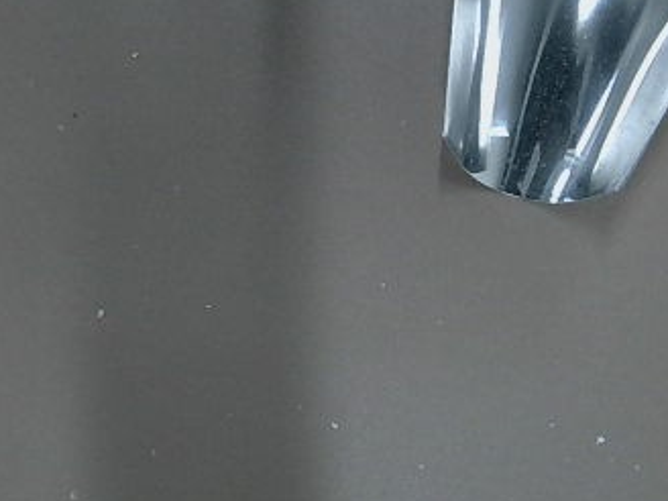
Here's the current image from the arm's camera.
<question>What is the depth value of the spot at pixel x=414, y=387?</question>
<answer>about 368 mm</answer>
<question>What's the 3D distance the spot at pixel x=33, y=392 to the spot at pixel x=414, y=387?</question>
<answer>about 152 mm</answer>
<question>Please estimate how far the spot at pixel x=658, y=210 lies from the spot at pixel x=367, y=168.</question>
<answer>about 113 mm</answer>
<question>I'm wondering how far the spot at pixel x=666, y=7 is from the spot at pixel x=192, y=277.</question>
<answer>about 204 mm</answer>
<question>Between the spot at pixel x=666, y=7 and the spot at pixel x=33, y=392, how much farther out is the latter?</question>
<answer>about 51 mm</answer>
